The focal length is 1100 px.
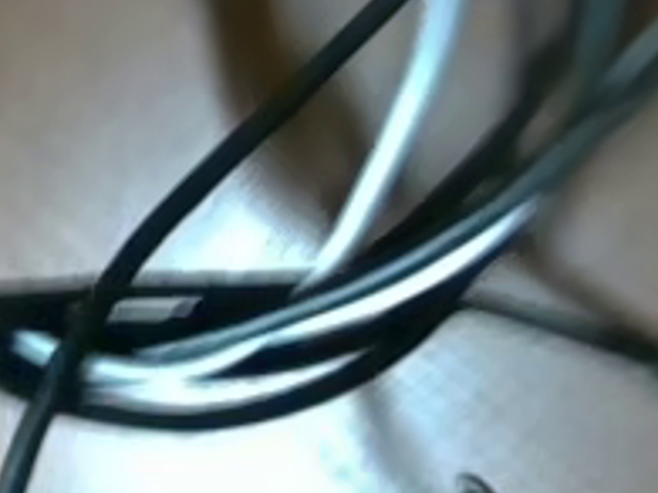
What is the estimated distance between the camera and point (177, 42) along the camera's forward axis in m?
0.223

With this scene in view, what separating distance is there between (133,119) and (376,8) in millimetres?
57

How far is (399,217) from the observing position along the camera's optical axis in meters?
0.215

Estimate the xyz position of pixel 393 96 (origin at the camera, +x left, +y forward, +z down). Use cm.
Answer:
(-1.1, 21.1, -2.8)

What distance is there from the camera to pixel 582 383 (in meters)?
0.209

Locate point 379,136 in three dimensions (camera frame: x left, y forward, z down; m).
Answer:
(-0.009, 0.212, -0.021)

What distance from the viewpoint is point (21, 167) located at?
0.241m

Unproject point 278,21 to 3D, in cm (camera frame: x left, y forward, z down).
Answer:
(1.1, 21.5, -4.4)

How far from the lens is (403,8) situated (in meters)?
0.207

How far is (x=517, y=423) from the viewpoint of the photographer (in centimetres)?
21.5

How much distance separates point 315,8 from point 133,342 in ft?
0.269

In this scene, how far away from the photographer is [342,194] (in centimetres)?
21.7

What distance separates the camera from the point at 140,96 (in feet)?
0.749

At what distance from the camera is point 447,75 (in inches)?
8.14
